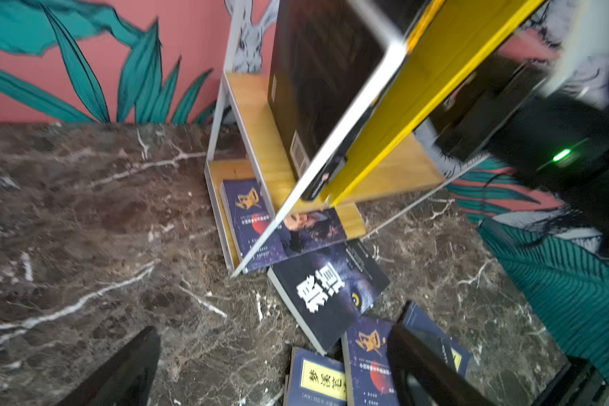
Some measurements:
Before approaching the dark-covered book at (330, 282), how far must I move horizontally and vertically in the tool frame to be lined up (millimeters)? right: 112; down: 224
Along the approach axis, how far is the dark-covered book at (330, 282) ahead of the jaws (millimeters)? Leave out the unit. 259
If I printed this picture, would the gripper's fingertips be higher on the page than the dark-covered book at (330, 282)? no
